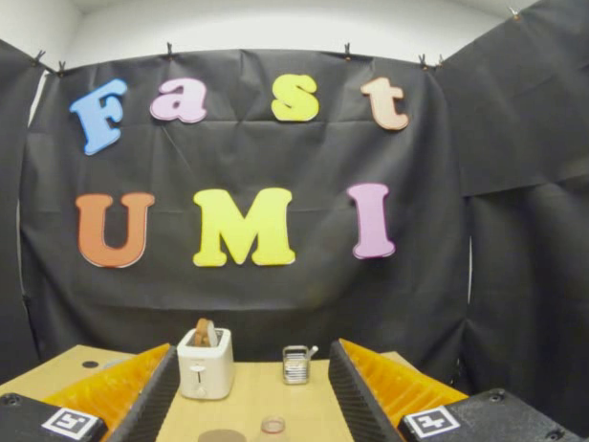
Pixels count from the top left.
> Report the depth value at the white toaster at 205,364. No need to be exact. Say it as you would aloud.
six hundred forty-four millimetres
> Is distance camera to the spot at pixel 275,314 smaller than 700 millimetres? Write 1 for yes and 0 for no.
0
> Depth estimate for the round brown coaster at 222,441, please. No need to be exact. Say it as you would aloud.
four hundred fifty-nine millimetres
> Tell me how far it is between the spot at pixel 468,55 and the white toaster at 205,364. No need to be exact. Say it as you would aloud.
one thousand six hundred twenty-eight millimetres
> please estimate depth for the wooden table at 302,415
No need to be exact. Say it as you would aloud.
five hundred eighty-nine millimetres
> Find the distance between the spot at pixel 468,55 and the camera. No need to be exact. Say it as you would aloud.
one thousand forty-seven millimetres
